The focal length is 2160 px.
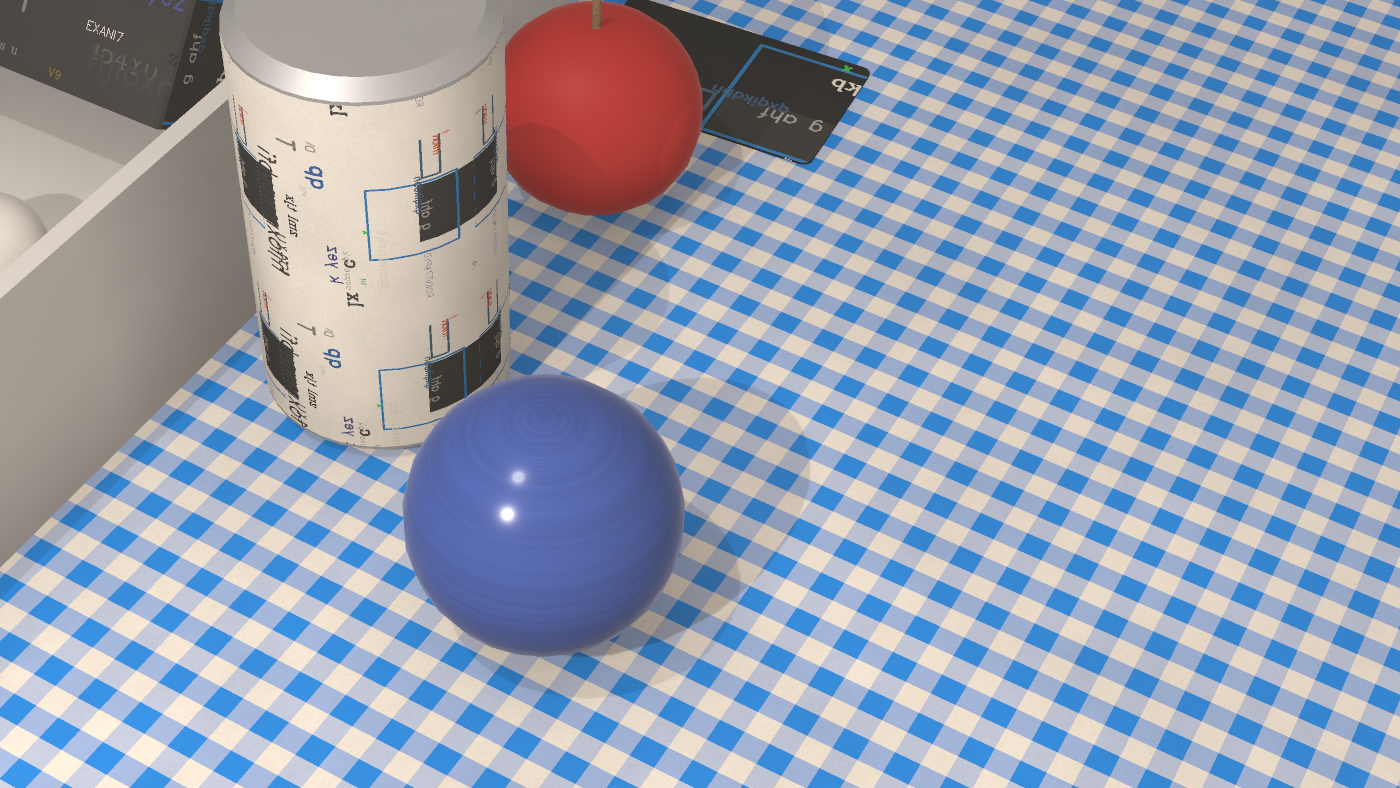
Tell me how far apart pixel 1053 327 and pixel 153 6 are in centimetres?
26.7

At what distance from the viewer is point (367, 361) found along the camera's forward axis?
0.541 metres

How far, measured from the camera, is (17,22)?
60.9 centimetres

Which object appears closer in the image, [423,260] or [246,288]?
[423,260]

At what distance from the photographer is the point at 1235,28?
2.366 ft

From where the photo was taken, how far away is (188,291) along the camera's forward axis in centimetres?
56.7

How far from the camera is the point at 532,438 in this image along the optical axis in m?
0.484

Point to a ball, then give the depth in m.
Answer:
(543,515), 0.479 m

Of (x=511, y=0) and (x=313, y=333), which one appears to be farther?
(x=511, y=0)

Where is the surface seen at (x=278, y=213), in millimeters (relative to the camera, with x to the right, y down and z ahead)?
(-100, -43, 514)

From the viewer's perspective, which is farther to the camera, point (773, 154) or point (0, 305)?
point (773, 154)

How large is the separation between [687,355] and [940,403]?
0.233 ft

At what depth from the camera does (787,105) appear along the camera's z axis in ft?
2.227

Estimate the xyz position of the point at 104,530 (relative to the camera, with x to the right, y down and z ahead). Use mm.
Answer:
(-150, 34, 545)

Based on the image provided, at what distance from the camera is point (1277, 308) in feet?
2.051

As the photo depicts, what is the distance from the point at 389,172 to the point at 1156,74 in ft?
0.997

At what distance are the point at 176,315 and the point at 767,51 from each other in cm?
22.6

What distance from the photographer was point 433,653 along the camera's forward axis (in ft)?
1.717
